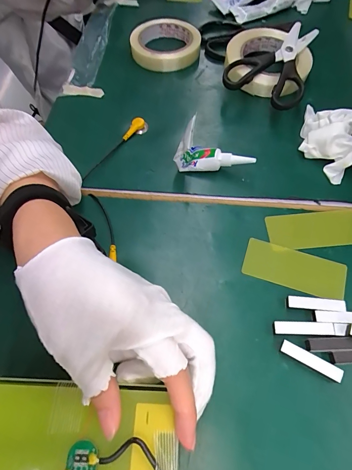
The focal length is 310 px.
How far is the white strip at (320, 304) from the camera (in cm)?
28.5
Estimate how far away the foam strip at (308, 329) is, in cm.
27.5
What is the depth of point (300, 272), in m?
0.310
